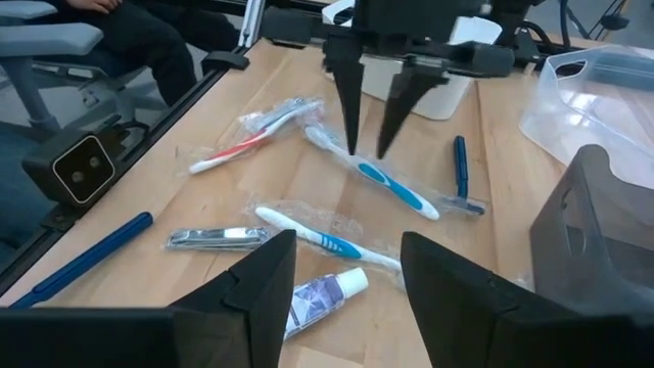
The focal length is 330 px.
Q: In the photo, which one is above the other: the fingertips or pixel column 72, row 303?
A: the fingertips
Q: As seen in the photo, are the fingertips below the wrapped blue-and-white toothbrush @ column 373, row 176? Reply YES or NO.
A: YES
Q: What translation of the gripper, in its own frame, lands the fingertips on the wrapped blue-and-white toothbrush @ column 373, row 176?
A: right 36 mm, then down 47 mm, then forward 206 mm
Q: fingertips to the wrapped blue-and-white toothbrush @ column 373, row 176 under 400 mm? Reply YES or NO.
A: YES
